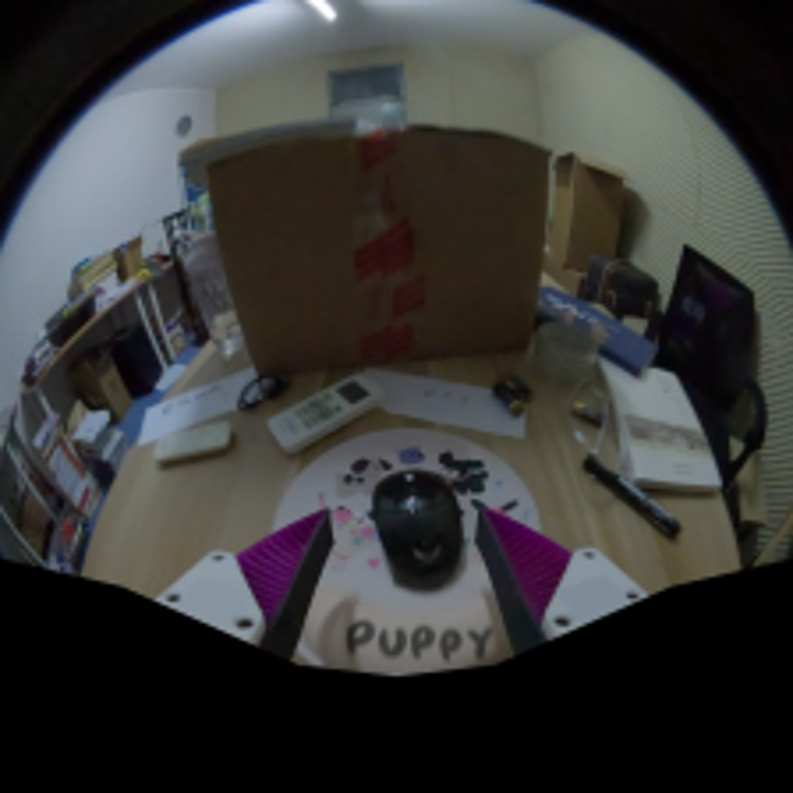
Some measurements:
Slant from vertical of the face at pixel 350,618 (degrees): 80
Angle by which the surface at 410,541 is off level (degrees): 39
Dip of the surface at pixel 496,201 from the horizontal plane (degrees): 89
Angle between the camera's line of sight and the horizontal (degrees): 39
